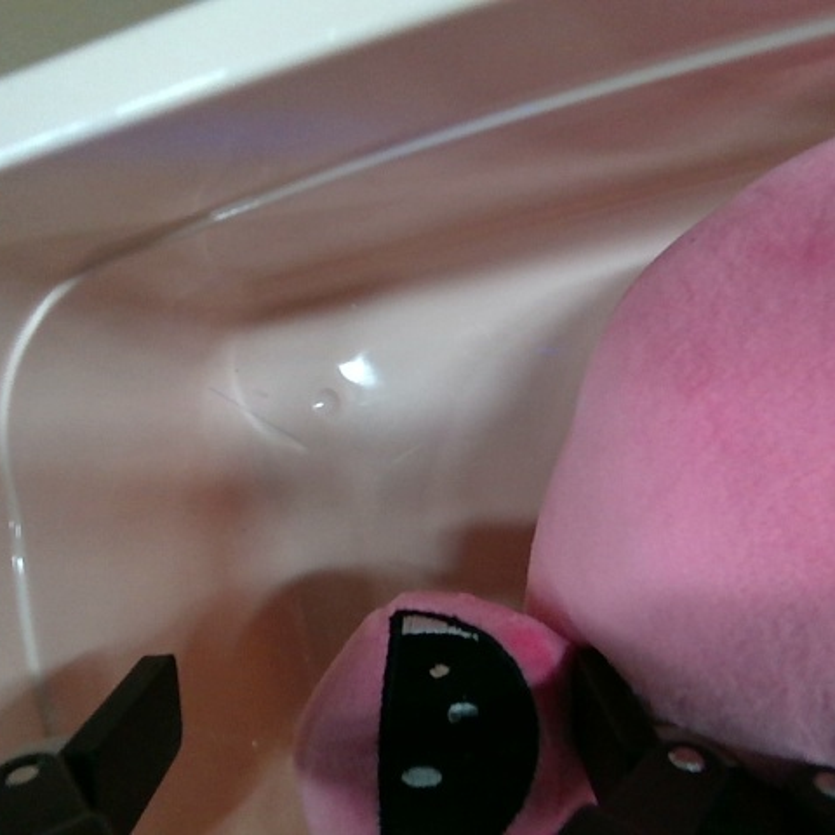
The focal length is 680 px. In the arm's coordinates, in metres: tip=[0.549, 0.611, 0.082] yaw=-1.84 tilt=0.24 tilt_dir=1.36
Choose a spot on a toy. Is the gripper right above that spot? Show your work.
Toy: at (757, 534)
Spot straight below the gripper: (379, 665)
Offset right in the image ≈ 0.076 m
Offset up in the image ≈ 0.047 m
Image right, in the arm's axes = (cos(yaw), sin(yaw)) = (cos(-1.84), sin(-1.84)) = (-0.266, -0.964)
Image up, in the arm's axes = (-sin(yaw), cos(yaw)) = (0.964, -0.266)
Move = offset right * image right + offset up * image up = 0.076 * (-0.266, -0.964) + 0.047 * (0.964, -0.266) = (0.025, -0.086) m
Target = tip + move = (0.549, 0.611) + (0.025, -0.086) = (0.574, 0.525) m
Distance to move = sqrt(0.025^2 + (-0.086)^2) = 0.090 m
Lined up (within 0.02 m)? 0.090 >= 0.02, so no
